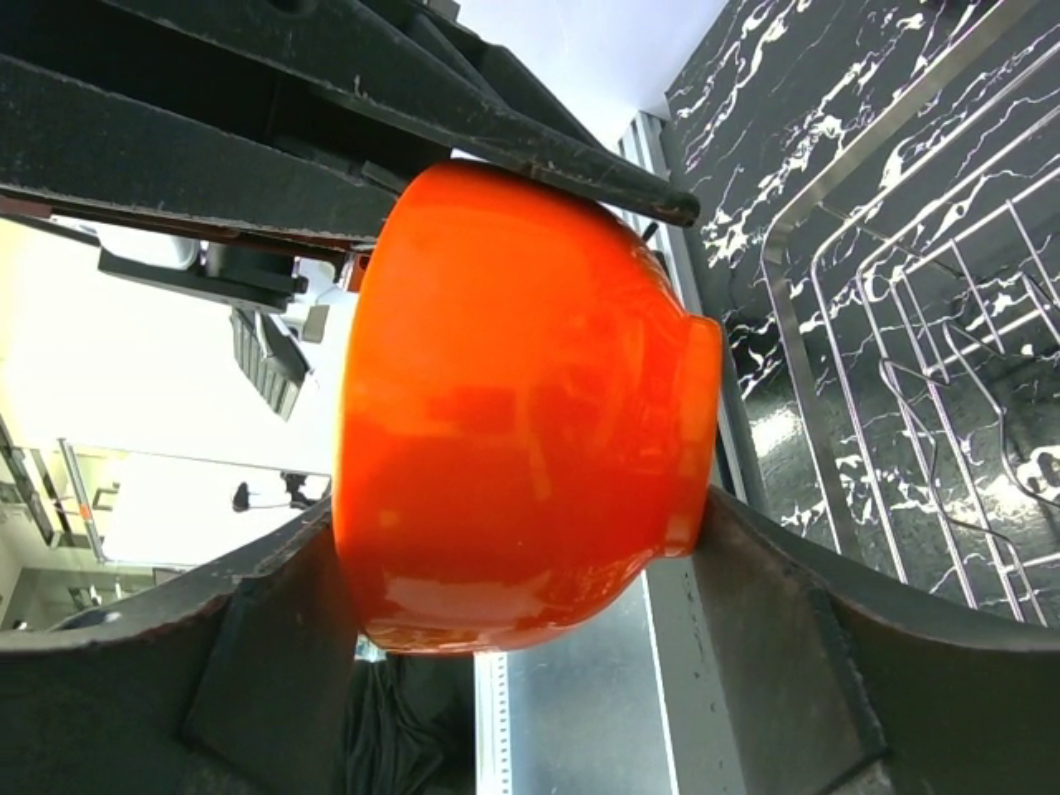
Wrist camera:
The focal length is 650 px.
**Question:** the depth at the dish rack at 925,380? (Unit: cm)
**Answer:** roughly 37.8 cm

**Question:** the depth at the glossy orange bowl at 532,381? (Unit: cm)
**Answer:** roughly 10.2 cm

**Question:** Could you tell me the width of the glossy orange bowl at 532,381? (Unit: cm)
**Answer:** roughly 6.4 cm

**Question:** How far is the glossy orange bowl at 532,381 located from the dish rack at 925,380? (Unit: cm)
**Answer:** roughly 35.9 cm

